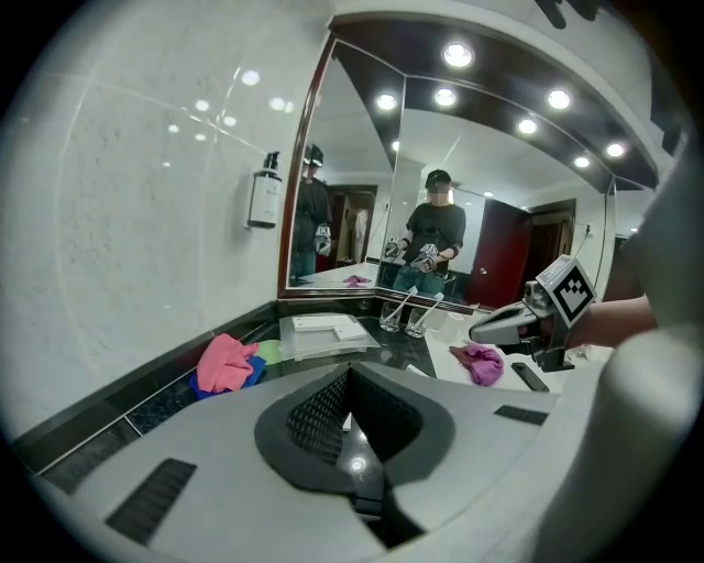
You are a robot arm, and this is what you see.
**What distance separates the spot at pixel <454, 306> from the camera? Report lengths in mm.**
~606 mm

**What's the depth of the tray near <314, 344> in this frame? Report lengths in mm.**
~417 mm

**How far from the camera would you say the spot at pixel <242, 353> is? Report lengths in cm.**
~32.1 cm

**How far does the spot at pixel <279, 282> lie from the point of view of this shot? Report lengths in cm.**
~49.5 cm

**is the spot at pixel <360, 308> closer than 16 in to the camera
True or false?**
false

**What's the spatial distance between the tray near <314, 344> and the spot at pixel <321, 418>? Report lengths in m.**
~0.371 m

